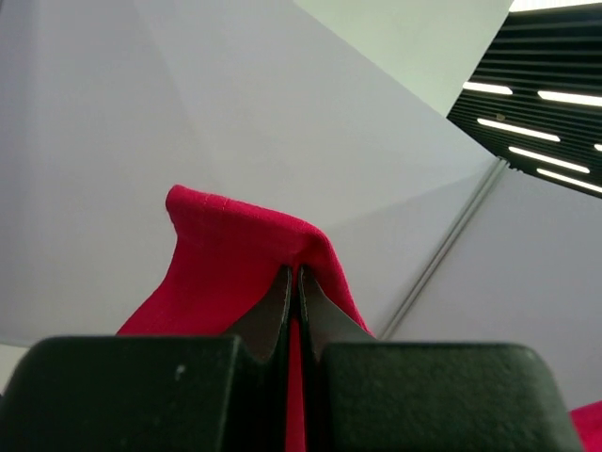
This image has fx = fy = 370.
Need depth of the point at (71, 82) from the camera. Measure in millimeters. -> 668 millimeters
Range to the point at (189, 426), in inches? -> 1.2 inches
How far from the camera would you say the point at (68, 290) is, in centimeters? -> 82.4 centimeters
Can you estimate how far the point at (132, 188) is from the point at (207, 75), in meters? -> 0.284 meters
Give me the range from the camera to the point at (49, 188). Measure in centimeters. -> 72.7 centimeters
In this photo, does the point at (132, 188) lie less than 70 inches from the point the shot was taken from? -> yep
